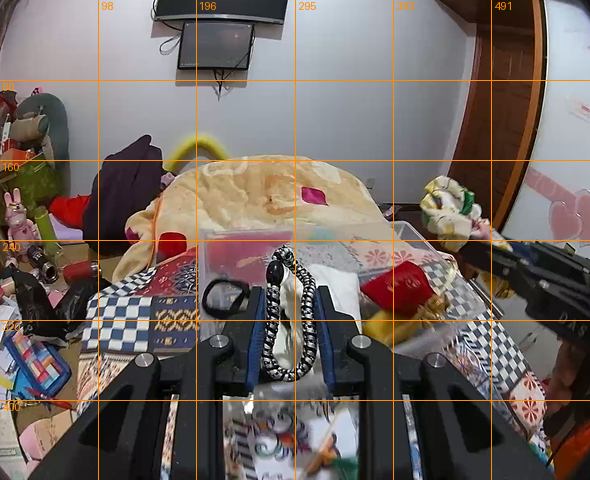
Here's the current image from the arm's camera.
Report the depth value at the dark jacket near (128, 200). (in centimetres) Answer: 60.4 cm.
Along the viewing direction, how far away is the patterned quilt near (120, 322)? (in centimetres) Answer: 20.7 cm.
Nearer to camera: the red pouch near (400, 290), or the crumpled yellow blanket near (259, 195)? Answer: The red pouch.
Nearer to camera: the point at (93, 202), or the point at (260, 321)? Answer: The point at (260, 321).
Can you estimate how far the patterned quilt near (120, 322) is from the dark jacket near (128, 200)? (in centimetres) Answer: 53.7 cm.
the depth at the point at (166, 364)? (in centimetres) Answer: 6.9 cm.
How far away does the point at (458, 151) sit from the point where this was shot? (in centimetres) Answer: 185.6 cm.
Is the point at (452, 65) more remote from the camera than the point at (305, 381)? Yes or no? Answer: Yes.
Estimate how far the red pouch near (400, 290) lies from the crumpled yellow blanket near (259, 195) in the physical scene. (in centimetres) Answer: 57.4 cm.
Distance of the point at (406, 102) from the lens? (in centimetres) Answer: 157.0 cm.
